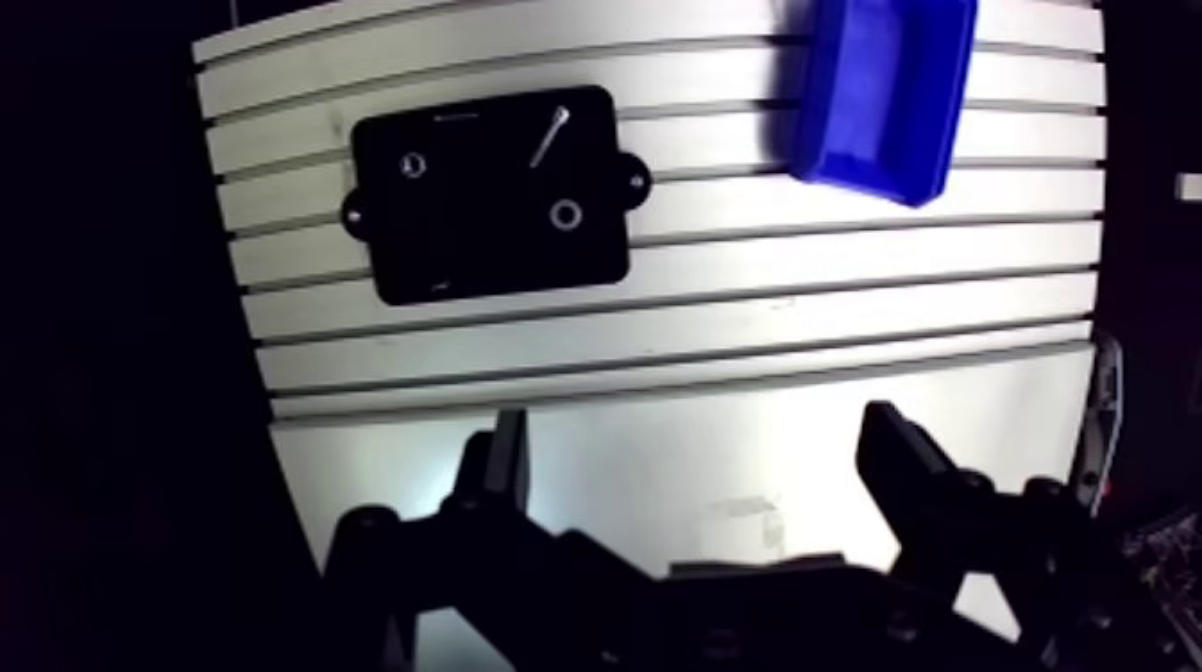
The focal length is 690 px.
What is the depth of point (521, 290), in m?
0.530
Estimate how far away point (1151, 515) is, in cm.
170.5
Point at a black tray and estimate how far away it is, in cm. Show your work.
Pixel: (469, 251)
Edges: (342, 211), (651, 178)
Size in pixels = √((651 - 342)² + (211 - 178)²) = 311 px
Physical size ≈ 24.2 cm
Depth = focal length · physical size / size in pixels = 690 · 24.2 / 311 = 53.7 cm
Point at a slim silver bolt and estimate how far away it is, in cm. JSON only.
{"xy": [546, 142], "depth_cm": 49.0}
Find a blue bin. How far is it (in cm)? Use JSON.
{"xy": [884, 92], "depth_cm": 47.6}
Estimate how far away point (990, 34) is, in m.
0.450
